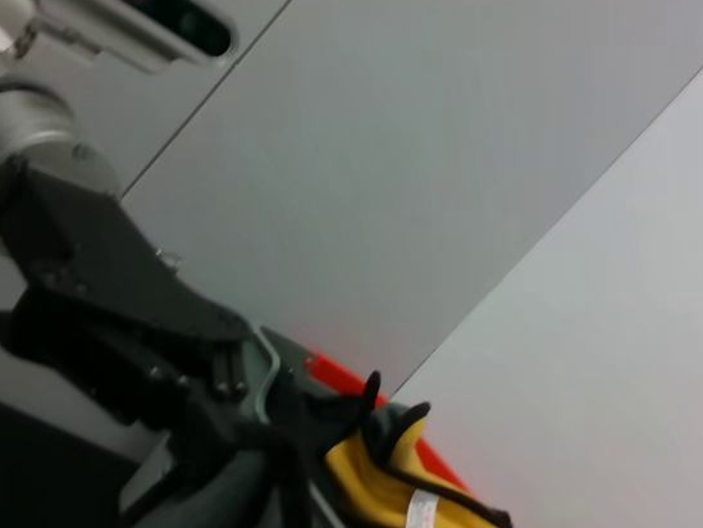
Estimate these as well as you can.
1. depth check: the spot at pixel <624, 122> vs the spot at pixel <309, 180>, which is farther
spot at pixel <624, 122>
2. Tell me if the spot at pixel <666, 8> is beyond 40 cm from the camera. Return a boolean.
True
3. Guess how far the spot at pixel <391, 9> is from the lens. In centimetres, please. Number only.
63
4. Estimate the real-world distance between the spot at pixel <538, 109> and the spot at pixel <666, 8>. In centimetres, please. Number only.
16
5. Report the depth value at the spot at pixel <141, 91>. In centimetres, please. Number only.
58
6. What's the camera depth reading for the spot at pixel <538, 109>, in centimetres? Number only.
75
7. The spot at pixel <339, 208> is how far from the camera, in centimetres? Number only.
70
